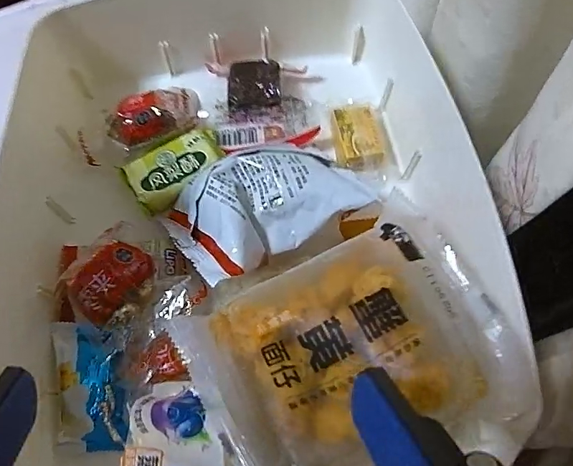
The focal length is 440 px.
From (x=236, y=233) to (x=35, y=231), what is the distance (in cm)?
12.1

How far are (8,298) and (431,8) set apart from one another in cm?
35.2

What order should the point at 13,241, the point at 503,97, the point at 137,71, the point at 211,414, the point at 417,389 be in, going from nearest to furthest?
the point at 417,389 → the point at 211,414 → the point at 13,241 → the point at 503,97 → the point at 137,71

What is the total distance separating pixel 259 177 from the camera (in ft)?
0.753

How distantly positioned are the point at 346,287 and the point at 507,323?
7.4 centimetres

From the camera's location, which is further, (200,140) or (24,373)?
(200,140)

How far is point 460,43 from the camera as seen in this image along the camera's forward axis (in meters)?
0.260

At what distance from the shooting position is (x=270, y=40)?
313 mm

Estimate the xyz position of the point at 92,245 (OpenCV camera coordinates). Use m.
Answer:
(-0.114, 0.007, 0.242)

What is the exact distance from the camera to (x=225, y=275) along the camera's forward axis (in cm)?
20.6

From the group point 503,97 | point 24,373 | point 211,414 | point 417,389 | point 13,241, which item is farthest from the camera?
point 503,97

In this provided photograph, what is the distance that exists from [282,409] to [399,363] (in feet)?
0.145

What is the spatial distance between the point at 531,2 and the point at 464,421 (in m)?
0.219

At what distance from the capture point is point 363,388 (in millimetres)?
109

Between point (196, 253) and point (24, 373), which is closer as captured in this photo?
point (24, 373)

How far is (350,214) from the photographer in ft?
0.735

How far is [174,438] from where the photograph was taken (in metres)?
0.166

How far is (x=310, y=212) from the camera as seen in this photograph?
8.79 inches

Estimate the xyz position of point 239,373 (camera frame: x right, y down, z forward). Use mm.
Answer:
(-17, 53, 160)

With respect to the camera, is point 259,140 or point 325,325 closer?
point 325,325

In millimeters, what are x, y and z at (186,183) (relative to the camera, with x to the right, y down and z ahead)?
(-61, -31, 266)

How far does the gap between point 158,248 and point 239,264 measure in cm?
5.9

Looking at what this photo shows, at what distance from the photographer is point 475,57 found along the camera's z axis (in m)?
0.256
